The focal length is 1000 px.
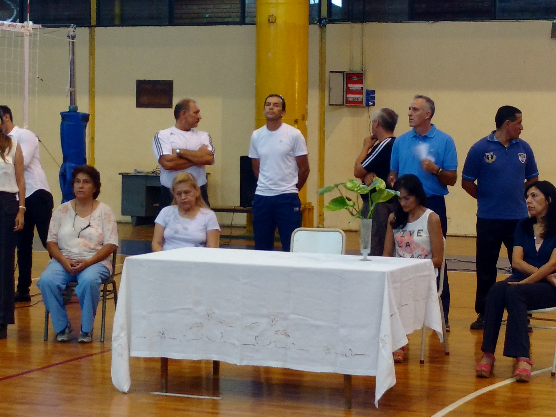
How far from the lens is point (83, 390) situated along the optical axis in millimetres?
5189

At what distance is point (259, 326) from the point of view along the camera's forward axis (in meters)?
4.89

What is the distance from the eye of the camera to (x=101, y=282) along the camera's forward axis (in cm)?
641

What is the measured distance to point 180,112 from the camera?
7252 millimetres

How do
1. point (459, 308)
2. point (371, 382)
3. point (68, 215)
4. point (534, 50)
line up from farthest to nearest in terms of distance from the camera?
point (534, 50)
point (459, 308)
point (68, 215)
point (371, 382)

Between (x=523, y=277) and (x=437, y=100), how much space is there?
692 cm

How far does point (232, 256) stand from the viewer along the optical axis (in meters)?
5.23

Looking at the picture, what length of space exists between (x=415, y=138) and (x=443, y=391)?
6.52ft

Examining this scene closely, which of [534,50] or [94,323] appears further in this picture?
[534,50]

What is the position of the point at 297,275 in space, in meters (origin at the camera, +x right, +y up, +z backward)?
(0.09, -0.32, -4.81)

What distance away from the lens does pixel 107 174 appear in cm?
1373

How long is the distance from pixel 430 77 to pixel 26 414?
8723 mm

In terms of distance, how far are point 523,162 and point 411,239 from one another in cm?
117

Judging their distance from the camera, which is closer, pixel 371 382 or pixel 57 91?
pixel 371 382

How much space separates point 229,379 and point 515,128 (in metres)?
2.59

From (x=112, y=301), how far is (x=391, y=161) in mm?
2683

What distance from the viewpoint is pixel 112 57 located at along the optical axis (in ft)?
44.3

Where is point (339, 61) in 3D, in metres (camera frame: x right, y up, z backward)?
(0.78, 1.87, -12.71)

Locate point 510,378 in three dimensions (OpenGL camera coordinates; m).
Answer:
(1.28, -0.93, -5.54)

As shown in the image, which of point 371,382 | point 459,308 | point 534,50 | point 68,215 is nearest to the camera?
point 371,382

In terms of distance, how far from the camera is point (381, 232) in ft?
20.0

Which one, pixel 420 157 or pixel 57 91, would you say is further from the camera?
pixel 57 91

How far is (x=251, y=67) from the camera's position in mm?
12988
